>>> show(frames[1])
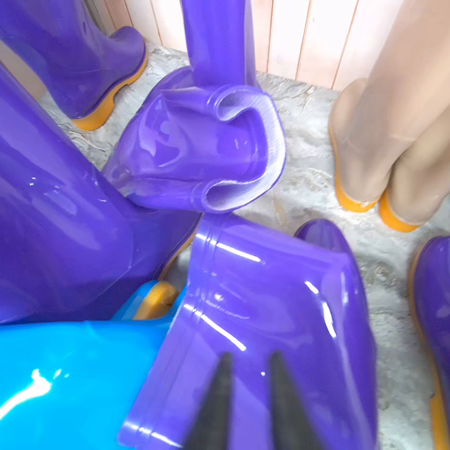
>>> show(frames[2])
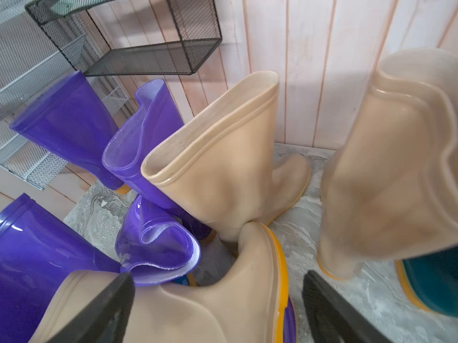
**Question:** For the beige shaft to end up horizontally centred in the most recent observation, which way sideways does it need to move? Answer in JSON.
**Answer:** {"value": "left"}

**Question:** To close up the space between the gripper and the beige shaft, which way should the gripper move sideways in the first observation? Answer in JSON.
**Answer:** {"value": "right"}

